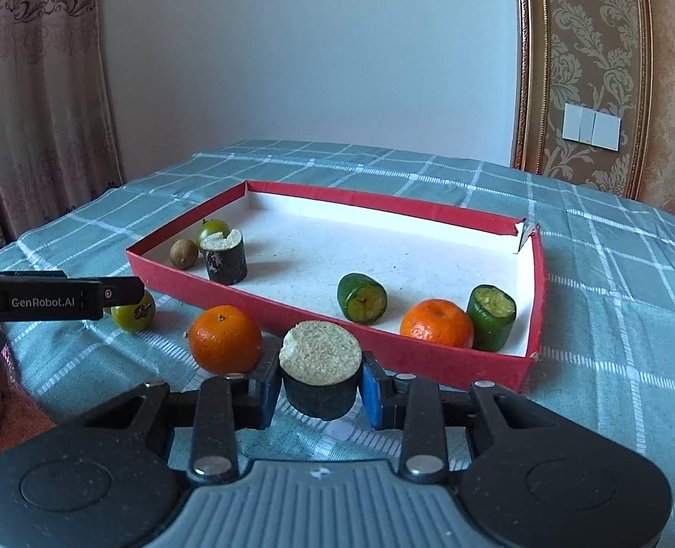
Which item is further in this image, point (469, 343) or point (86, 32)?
point (86, 32)

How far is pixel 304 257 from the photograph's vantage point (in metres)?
0.317

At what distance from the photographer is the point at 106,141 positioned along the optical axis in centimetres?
97.0

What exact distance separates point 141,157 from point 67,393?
42.75 inches

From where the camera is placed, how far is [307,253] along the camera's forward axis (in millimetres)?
322

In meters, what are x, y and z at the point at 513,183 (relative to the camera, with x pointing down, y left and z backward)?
(-0.143, -0.283, -0.517)

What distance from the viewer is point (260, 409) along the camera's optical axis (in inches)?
3.56

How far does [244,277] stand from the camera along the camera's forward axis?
0.954ft

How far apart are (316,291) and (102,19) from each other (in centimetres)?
124.0

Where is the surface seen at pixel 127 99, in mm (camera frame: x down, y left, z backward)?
(-569, 674, -928)

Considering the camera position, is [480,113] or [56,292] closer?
[56,292]

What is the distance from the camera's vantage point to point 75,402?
17.3 cm

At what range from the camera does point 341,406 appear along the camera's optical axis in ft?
0.388

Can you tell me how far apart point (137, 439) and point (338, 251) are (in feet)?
0.906

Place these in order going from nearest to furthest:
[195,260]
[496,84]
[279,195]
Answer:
[195,260], [279,195], [496,84]

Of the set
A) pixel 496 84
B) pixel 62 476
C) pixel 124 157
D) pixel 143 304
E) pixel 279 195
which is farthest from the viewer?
pixel 124 157

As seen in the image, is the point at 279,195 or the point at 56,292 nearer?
the point at 56,292

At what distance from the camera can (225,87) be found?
2.901ft

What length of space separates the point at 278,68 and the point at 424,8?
411 millimetres

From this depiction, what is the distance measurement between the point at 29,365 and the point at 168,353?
0.406 feet

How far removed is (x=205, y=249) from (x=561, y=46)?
2.850 feet

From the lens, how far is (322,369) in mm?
114

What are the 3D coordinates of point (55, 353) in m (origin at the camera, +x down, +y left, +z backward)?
(0.061, 0.211, -0.206)
